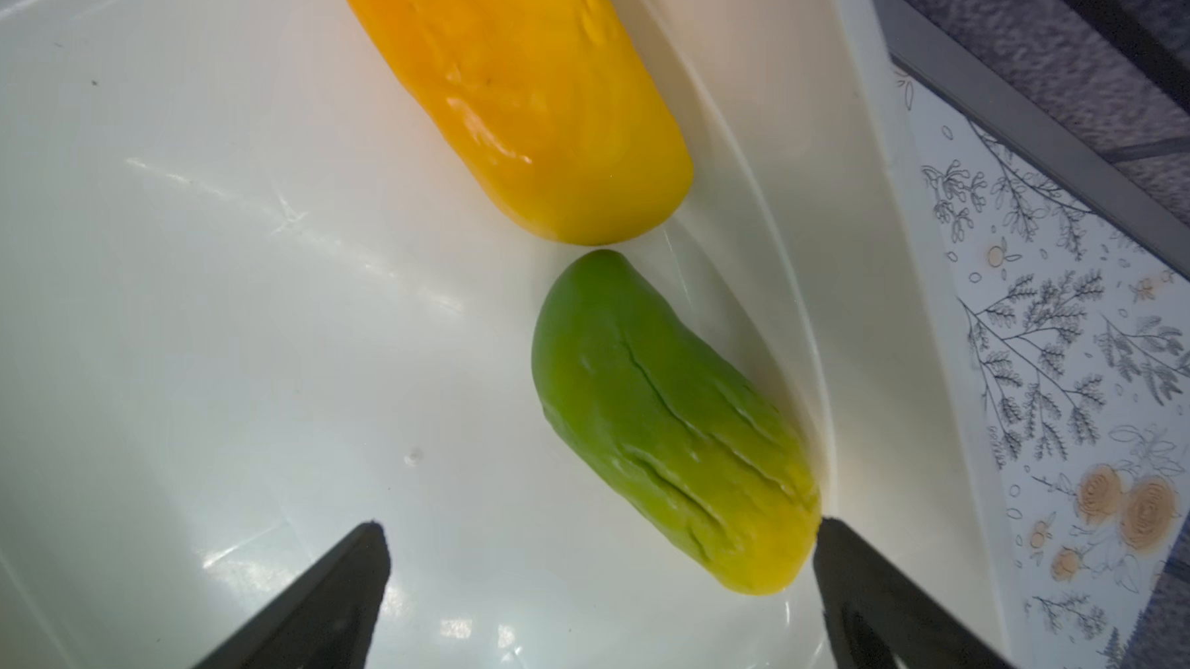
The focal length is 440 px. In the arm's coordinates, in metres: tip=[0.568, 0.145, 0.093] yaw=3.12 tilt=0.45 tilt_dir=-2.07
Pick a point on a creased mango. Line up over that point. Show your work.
Creased mango: at (669, 436)
Going straight down, the gripper lands at: (556, 431)
Offset right in the picture ≈ 0.025 m
Offset up in the picture ≈ 0.013 m
Picture right, in the arm's axes = (cos(yaw), sin(yaw)) = (cos(3.12), sin(3.12)) = (-1.000, 0.022)
Picture up, in the arm's axes = (-sin(yaw), cos(yaw)) = (-0.022, -1.000)
Move = offset right · picture right + offset up · picture up = 0.025 · (-1.000, 0.022) + 0.013 · (-0.022, -1.000) = (-0.025, -0.012) m
Goal = tip + move = (0.568, 0.145) + (-0.025, -0.012) = (0.543, 0.133) m
Length of the move = √((-0.025)² + (-0.012)²) = 0.028 m
Lined up already (within 0.02 m)? 0.028 ≥ 0.02, so no
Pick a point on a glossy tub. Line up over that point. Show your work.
Glossy tub: at (160, 238)
Going straight down, the gripper lands at: (556, 431)
Offset right in the picture ≈ -0.116 m
Offset up in the picture ≈ 0.062 m
Picture right, in the arm's axes = (cos(yaw), sin(yaw)) = (cos(3.12), sin(3.12)) = (-1.000, 0.022)
Picture up, in the arm's axes = (-sin(yaw), cos(yaw)) = (-0.022, -1.000)
Move = offset right · picture right + offset up · picture up = -0.116 · (-1.000, 0.022) + 0.062 · (-0.022, -1.000) = (0.115, -0.065) m
Goal = tip + move = (0.568, 0.145) + (0.115, -0.065) = (0.683, 0.080) m
Length of the move = √(0.115² + (-0.065)²) = 0.132 m
Lined up already (within 0.02 m)? 0.132 ≥ 0.02, so no
